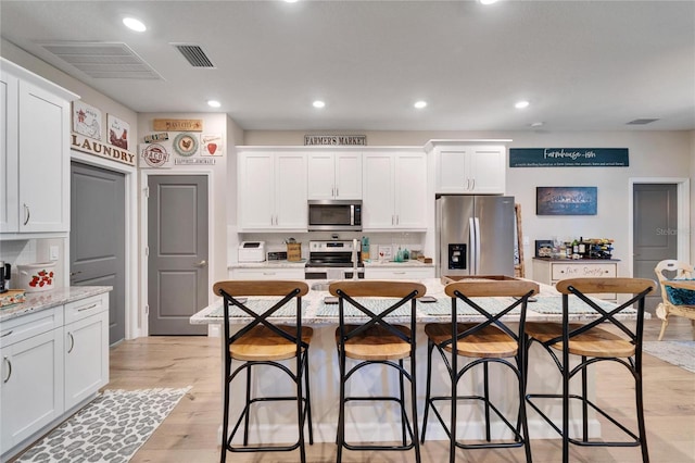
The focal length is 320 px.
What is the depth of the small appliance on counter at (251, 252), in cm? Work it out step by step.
Edge pixels: (237, 252), (265, 252)
Actual span ≈ 36.6 cm
Apparent span = 265 − 237 = 28 px
Depth = focal length × actual span ÷ apparent span = 320 × 36.6 ÷ 28 = 418.3 cm
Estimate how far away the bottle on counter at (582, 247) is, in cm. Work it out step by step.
Edge pixels: (582, 236), (581, 258)
Actual span ≈ 30.2 cm
Apparent span = √((582 − 581)² + (258 − 236)²) = 22 px
Depth = focal length × actual span ÷ apparent span = 320 × 30.2 ÷ 22 = 439.3 cm
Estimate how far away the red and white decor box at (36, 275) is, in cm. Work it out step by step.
Edge pixels: (18, 277), (55, 277)
Actual span ≈ 27.5 cm
Apparent span = 55 − 18 = 37 px
Depth = focal length × actual span ÷ apparent span = 320 × 27.5 ÷ 37 = 237.8 cm
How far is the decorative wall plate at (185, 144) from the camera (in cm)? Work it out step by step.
Edge pixels: (172, 144), (198, 144)
Actual span ≈ 31.5 cm
Apparent span = 198 − 172 = 26 px
Depth = focal length × actual span ÷ apparent span = 320 × 31.5 ÷ 26 = 387.7 cm
